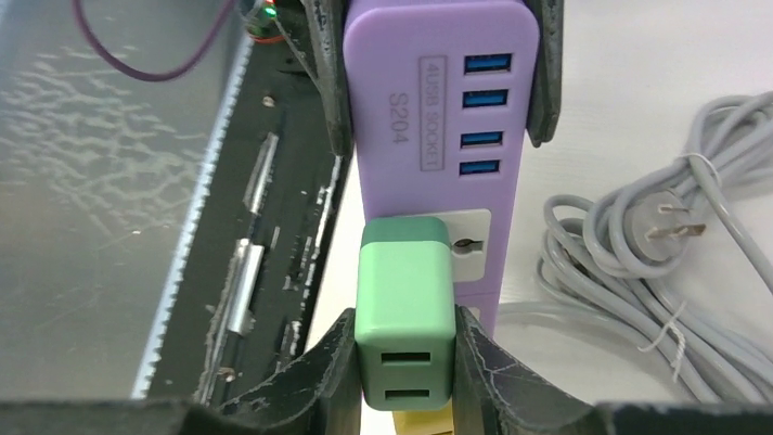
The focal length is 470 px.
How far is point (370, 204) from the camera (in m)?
0.14
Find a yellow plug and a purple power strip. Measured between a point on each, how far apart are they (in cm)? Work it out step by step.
Yellow plug: at (425, 434), depth ≈ 17.5 cm
Purple power strip: at (441, 53), depth ≈ 11.6 cm
Difference across the image ≈ 11.6 cm
Depth difference = 17.5 - 11.6 = 5.9 cm
Distance = √(difference across the image² + depth difference²) = √(11.6² + 5.9²) = 13.0 cm
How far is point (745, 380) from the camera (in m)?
0.25
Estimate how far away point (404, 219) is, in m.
0.14
